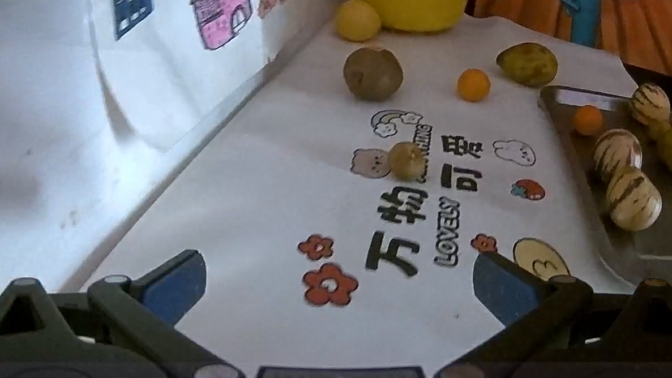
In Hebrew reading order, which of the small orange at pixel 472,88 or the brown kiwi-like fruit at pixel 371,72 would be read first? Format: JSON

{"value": "the small orange"}

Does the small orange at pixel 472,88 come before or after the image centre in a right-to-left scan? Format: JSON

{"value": "before"}

